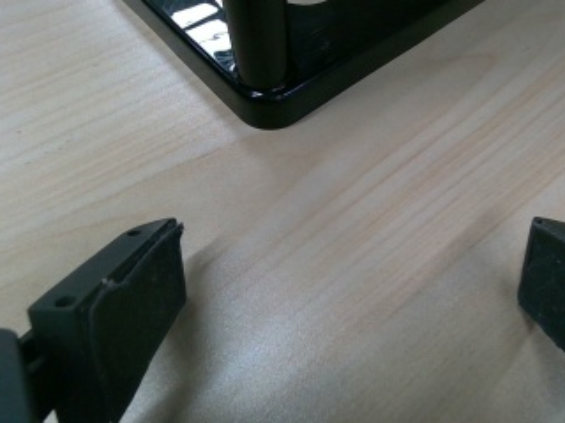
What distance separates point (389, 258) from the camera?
0.101m

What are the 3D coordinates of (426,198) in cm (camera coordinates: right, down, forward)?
(4.2, -0.4, 10.9)

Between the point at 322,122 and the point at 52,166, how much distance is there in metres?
0.084

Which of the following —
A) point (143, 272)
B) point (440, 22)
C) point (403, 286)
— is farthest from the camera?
point (440, 22)

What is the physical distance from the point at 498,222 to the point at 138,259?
0.093 m

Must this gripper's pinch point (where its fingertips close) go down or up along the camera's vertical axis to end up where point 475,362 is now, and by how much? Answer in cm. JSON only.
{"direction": "down", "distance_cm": 2.9}

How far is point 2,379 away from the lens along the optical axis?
2.00 inches

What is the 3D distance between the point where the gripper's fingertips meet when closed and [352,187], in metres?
0.015

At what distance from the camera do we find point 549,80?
127mm

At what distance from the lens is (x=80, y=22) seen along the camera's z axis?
0.504ft

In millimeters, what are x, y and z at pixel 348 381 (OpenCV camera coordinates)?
(16, 40, 89)

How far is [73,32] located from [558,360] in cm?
19.0

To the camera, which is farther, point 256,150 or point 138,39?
point 138,39

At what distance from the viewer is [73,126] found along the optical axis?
0.130m

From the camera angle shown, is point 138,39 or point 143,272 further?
point 138,39

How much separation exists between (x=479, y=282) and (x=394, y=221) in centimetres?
2.7

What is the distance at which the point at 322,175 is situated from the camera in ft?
0.377

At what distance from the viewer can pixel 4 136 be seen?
0.424 feet

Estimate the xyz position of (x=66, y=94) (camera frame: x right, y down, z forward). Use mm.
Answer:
(-73, -40, 136)

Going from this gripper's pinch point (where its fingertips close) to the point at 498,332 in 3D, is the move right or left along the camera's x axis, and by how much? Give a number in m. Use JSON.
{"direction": "right", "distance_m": 0.034}

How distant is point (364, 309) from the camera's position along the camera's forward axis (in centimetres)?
9.6

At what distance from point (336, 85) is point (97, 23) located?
0.097 meters

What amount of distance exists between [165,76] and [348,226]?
0.085 metres

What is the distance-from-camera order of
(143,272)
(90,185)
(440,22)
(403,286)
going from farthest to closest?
(440,22), (90,185), (403,286), (143,272)

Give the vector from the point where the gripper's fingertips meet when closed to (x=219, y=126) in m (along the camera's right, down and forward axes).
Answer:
(-0.039, -0.035, 0.014)

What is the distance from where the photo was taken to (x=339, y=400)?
8.7cm
